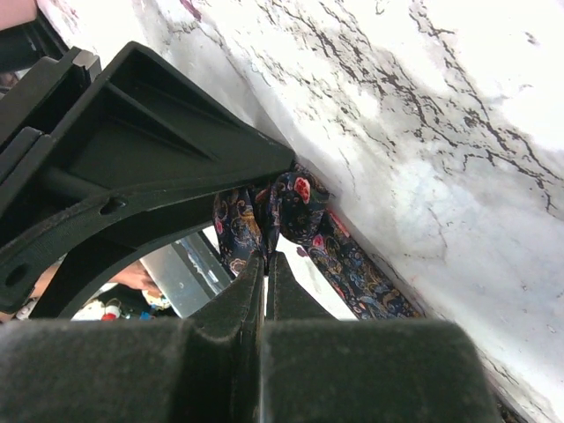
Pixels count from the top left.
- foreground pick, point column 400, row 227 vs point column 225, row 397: Point column 225, row 397.
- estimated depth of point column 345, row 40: 11.1 cm.
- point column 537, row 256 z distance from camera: 10.0 cm.
